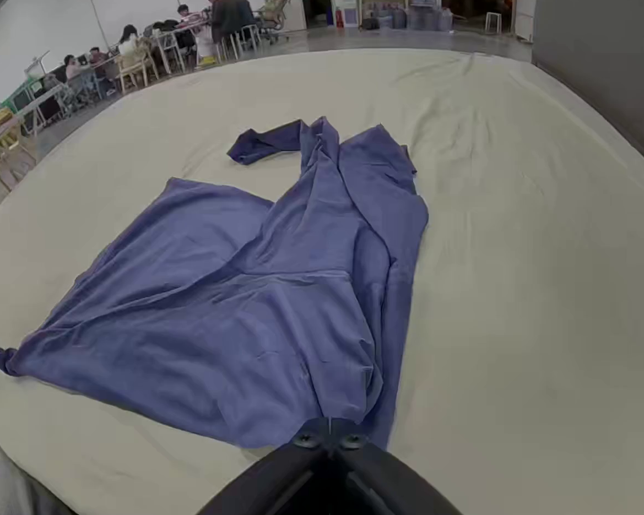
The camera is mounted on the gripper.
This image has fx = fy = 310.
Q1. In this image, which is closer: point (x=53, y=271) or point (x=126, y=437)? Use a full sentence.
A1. Out of point (x=53, y=271) and point (x=126, y=437), closest to the camera is point (x=126, y=437).

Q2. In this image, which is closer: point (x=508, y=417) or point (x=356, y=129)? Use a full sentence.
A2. Out of point (x=508, y=417) and point (x=356, y=129), closest to the camera is point (x=508, y=417).

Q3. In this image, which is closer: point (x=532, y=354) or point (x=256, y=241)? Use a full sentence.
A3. Out of point (x=532, y=354) and point (x=256, y=241), closest to the camera is point (x=532, y=354).

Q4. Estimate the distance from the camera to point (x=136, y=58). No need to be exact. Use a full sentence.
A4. From the look of it, point (x=136, y=58) is 391 cm from the camera.

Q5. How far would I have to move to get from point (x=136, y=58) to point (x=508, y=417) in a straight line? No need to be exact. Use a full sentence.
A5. The 3D distance between point (x=136, y=58) and point (x=508, y=417) comes to 598 cm.

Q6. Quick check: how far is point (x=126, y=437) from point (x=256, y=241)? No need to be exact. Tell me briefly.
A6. Straight-line distance, point (x=126, y=437) to point (x=256, y=241): 23 cm.

